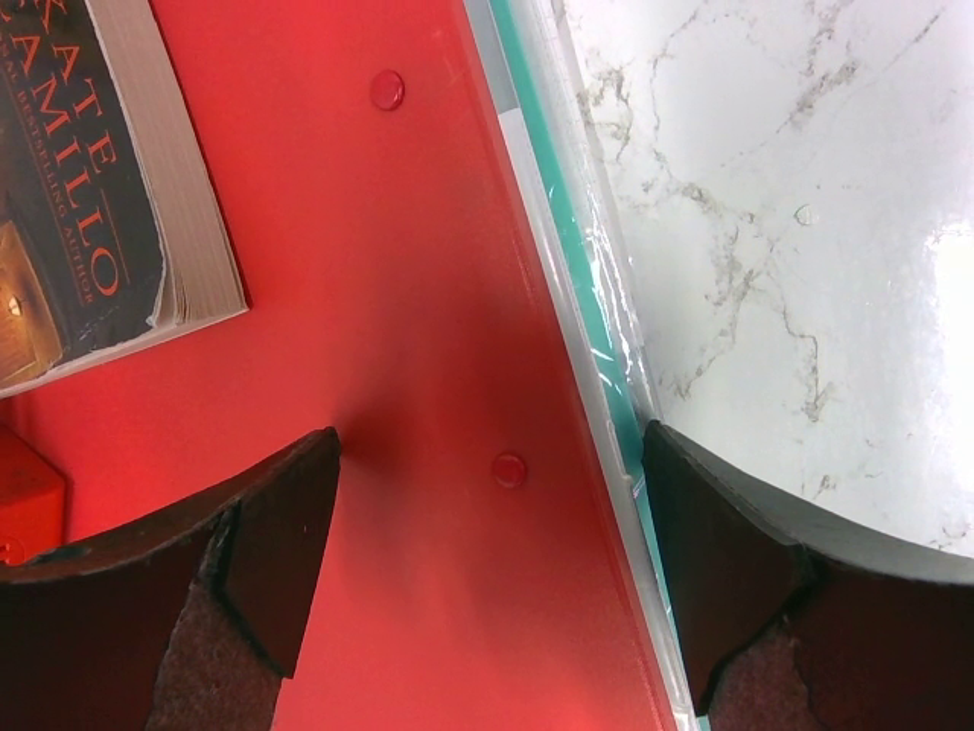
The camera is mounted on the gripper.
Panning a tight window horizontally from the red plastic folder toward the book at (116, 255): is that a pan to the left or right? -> left
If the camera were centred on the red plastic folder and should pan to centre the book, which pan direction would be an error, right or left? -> right
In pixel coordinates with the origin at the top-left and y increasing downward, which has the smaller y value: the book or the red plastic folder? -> the book
